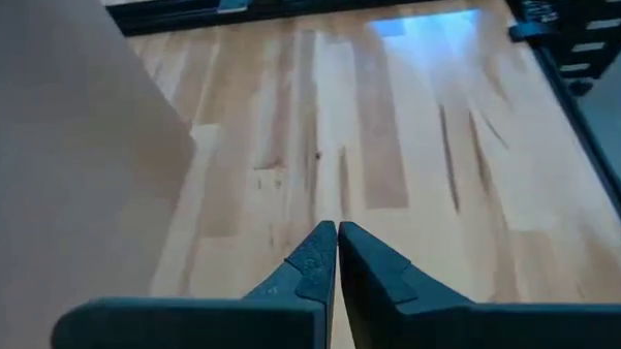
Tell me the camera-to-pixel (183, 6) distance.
Approx. 58.4 centimeters

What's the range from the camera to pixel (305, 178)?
Approx. 38.1 centimeters

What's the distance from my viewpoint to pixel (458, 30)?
Approx. 47.9 centimeters

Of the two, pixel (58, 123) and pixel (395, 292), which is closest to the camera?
Pixel (395, 292)

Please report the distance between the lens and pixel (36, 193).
Approx. 19.8 centimeters

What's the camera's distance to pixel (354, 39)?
Approx. 50.1 centimeters

